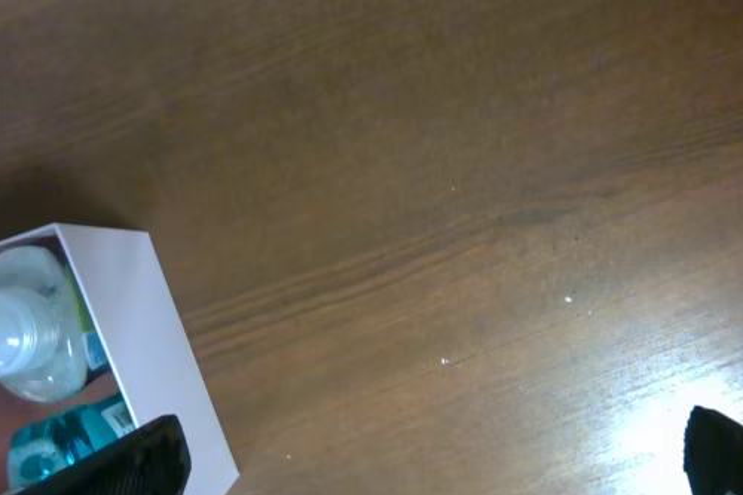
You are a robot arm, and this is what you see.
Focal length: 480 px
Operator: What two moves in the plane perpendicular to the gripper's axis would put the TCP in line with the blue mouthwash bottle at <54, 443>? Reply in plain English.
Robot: In the gripper's frame, pointing the fingers straight at the blue mouthwash bottle at <54, 443> calls for a shift of 17.9 centimeters to the left and 10.6 centimeters down.
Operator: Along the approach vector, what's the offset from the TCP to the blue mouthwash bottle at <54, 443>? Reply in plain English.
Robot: Depth-wise, along the approach, the blue mouthwash bottle at <54, 443> lies in front of the fingers by 10.4 centimeters.
